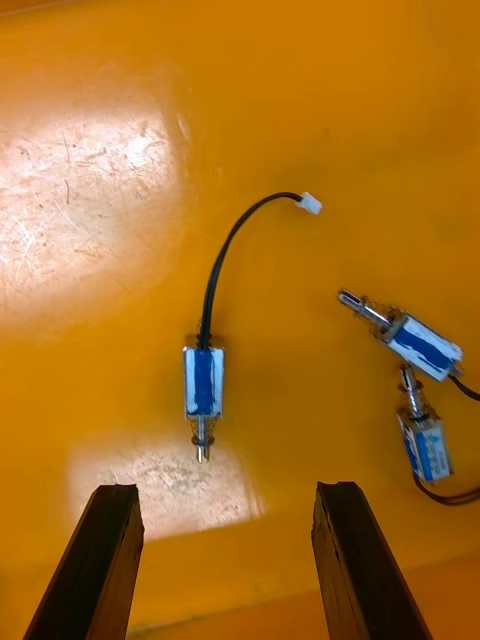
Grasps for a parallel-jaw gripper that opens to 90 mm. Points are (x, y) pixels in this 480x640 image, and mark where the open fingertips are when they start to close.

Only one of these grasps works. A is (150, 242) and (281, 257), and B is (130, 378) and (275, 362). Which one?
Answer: B

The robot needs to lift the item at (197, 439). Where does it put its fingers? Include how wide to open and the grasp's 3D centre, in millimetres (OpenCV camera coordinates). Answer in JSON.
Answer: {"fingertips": [[155, 355], [249, 357]], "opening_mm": 38, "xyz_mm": [-11, 19, 159]}

